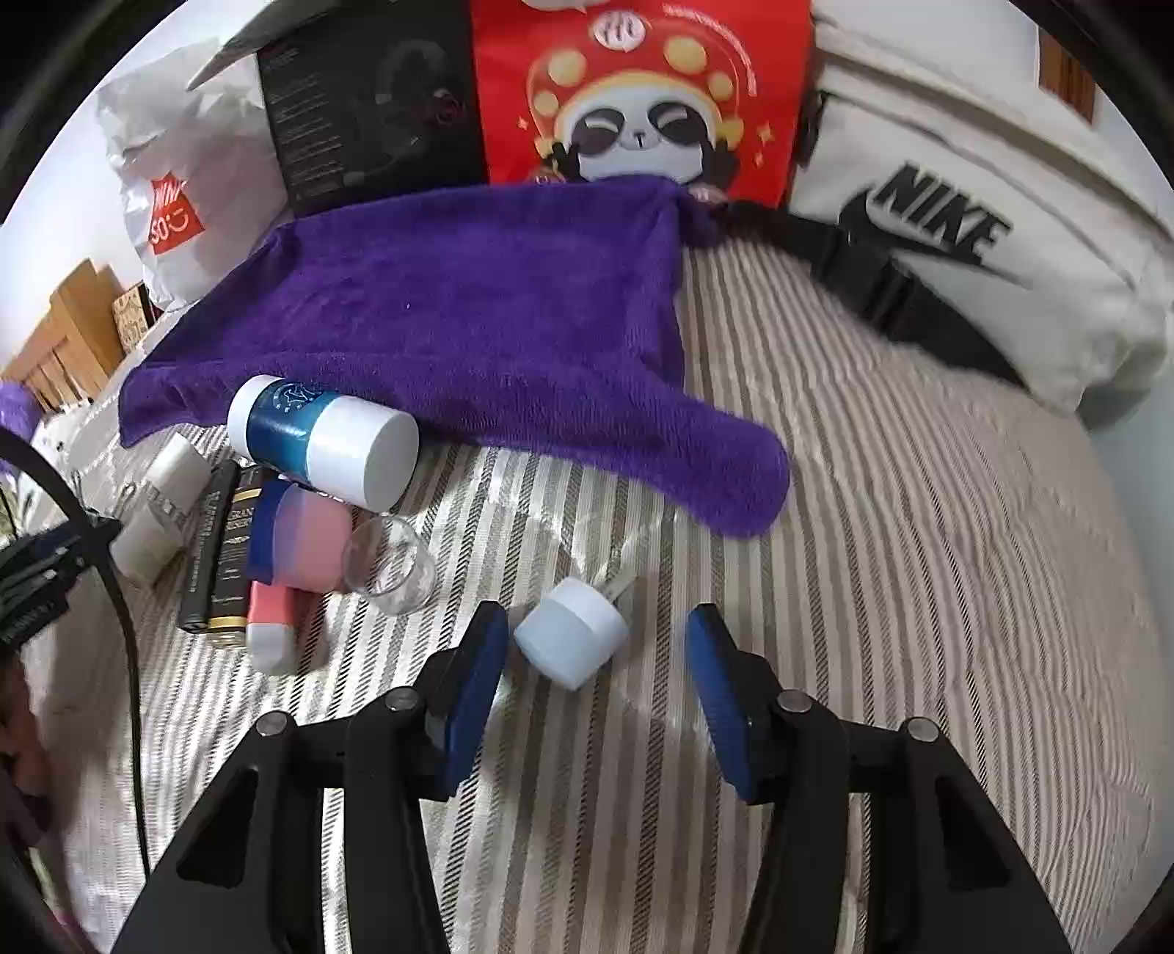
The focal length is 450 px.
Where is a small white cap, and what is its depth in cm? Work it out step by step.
Location: (572, 630)
Endpoints: (539, 603), (604, 662)
Size in the image = √((604 - 539)² + (662 - 603)²) = 88 px
Actual size ≈ 2.2 cm
Depth = focal length · actual size / size in the image = 450 · 2.2 / 88 = 11.3 cm
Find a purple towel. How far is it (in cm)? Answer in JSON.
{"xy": [511, 316], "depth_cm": 20.7}
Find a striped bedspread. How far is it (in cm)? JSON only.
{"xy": [947, 564], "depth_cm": 13.0}
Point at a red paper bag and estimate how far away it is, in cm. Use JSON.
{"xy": [695, 127], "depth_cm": 22.8}
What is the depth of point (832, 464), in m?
0.16
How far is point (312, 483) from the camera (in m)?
0.13
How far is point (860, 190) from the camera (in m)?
0.21
